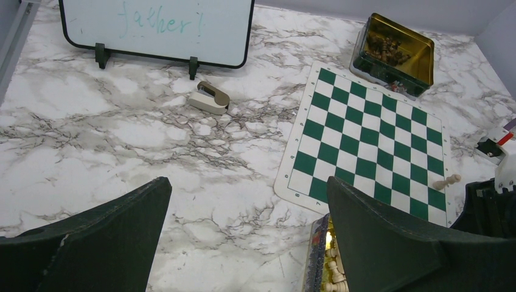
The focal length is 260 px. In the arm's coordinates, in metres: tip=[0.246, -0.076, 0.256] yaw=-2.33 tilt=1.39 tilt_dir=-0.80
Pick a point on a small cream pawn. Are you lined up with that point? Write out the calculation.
Small cream pawn: at (338, 278)
Where the gripper would land if lowered vertically: (214, 250)
Gap right in the picture ~ 0.170 m
Gap up in the picture ~ -0.034 m
Picture right, in the arm's axes = (cos(yaw), sin(yaw)) = (cos(-2.33), sin(-2.33)) = (-0.688, -0.725)
Picture up, in the arm's axes = (-sin(yaw), cos(yaw)) = (0.725, -0.688)
Move = gap right * picture right + gap up * picture up = 0.170 * (-0.688, -0.725) + (-0.034) * (0.725, -0.688) = (-0.142, -0.100) m
Target = tip + move = (0.246, -0.076) + (-0.142, -0.100) = (0.104, -0.176) m
Length of the move = sqrt((-0.142)**2 + (-0.100)**2) = 0.174 m
Lined up (within 0.02 m)? 0.174 >= 0.02, so no
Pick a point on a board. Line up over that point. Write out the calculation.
Board: at (174, 30)
Where the gripper would land if lowered vertically: (214, 250)
Gap right in the picture ~ -0.098 m
Gap up in the picture ~ 0.336 m
Picture right, in the arm's axes = (cos(yaw), sin(yaw)) = (cos(-2.33), sin(-2.33)) = (-0.688, -0.725)
Picture up, in the arm's axes = (-sin(yaw), cos(yaw)) = (0.725, -0.688)
Move = gap right * picture right + gap up * picture up = -0.098 * (-0.688, -0.725) + 0.336 * (0.725, -0.688) = (0.311, -0.160) m
Target = tip + move = (0.246, -0.076) + (0.311, -0.160) = (0.557, -0.236) m
Length of the move = sqrt(0.311**2 + (-0.160)**2) = 0.350 m
Lined up to begin with (within 0.02 m)? 0.350 >= 0.02, so no
